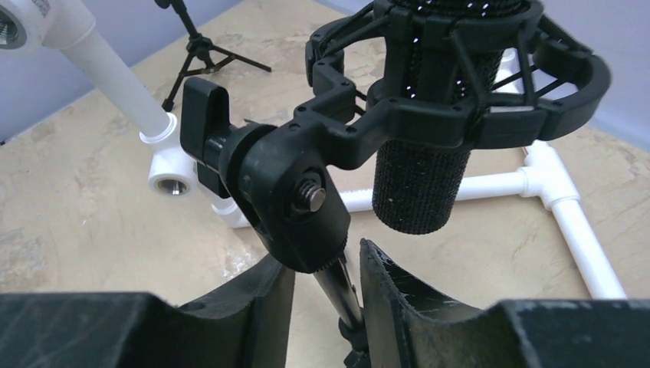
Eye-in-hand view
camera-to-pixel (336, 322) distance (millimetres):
338
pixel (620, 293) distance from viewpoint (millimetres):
289
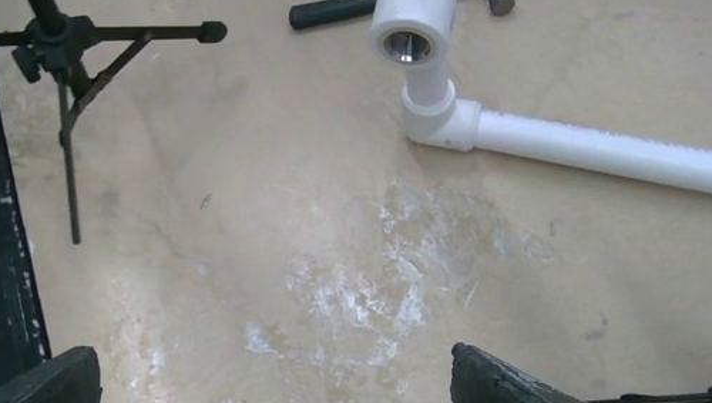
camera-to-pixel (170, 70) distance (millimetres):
500
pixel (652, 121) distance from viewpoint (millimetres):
438
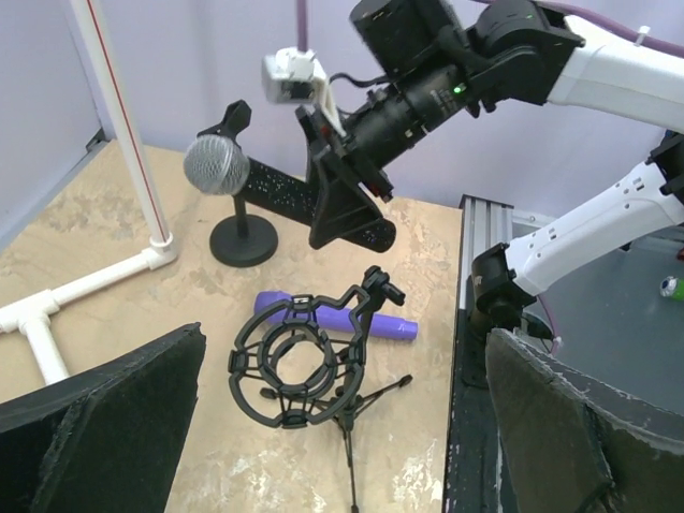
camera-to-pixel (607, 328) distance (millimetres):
698
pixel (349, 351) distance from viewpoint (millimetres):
326
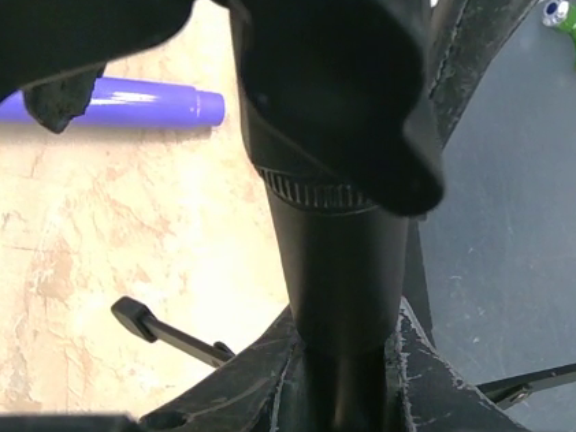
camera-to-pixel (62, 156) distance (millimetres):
410
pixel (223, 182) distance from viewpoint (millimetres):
452
